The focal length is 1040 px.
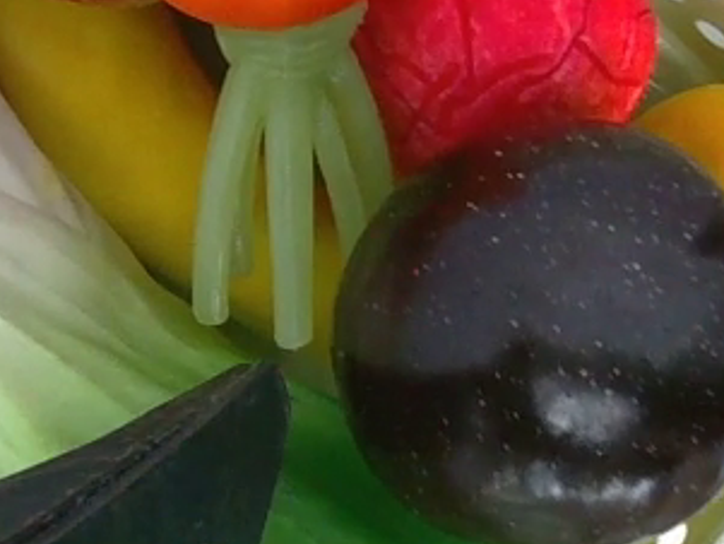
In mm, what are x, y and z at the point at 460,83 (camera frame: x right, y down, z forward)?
(16, -29, 161)

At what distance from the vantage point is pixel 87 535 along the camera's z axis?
9.8 cm

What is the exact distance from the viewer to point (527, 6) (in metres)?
0.158

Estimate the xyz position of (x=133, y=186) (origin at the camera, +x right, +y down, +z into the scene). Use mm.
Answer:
(-38, -15, 189)

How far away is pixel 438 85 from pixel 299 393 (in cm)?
5.3

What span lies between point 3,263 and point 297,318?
4.3 cm

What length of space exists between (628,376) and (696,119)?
7.6cm

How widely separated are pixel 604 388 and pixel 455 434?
2.1 centimetres

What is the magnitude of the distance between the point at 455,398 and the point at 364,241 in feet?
0.092

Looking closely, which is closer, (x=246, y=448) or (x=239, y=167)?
(x=246, y=448)

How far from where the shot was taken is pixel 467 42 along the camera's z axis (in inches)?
6.29

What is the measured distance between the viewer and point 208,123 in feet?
0.640

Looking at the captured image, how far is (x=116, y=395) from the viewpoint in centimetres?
15.6

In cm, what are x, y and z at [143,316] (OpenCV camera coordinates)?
(-3.3, 0.7, 17.0)

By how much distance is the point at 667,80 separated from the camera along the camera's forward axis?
0.759 ft

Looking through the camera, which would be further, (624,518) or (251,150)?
(251,150)

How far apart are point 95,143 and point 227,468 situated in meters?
0.077

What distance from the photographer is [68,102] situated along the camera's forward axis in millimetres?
186

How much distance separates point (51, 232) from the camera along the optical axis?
17.0 centimetres

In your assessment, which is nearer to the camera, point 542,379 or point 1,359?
point 542,379

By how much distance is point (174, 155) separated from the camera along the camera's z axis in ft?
0.626
